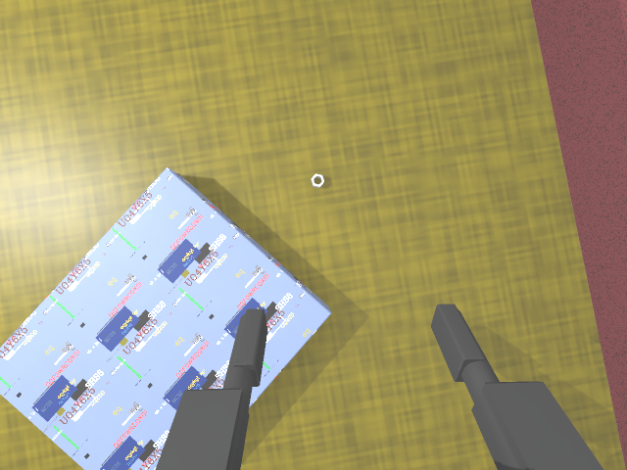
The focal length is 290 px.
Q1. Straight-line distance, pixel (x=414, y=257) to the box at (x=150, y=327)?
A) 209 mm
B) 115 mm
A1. A)

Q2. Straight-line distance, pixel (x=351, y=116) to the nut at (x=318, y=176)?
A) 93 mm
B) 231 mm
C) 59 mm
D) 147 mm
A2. C)

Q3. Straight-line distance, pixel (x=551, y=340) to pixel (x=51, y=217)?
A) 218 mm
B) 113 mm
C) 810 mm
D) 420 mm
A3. D)

